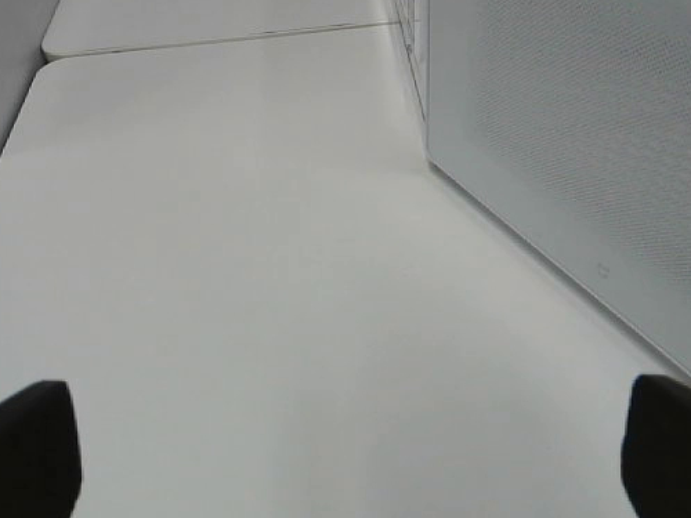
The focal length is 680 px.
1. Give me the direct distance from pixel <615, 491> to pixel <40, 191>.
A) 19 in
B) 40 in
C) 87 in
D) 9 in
A
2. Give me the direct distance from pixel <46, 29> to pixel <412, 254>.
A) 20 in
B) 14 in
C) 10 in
A
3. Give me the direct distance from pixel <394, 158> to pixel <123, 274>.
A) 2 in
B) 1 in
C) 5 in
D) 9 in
D
